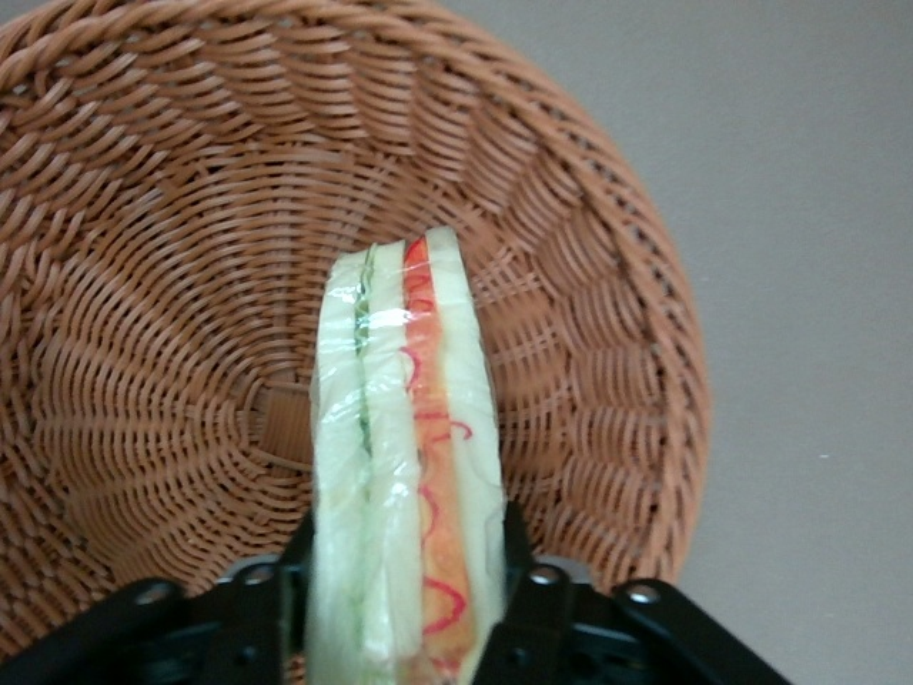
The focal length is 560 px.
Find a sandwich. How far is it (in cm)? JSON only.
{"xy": [407, 428], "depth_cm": 14.2}
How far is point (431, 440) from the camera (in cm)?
14.0
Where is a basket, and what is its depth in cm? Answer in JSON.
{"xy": [170, 286], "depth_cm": 21.6}
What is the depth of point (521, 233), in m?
0.20
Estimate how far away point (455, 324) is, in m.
0.16
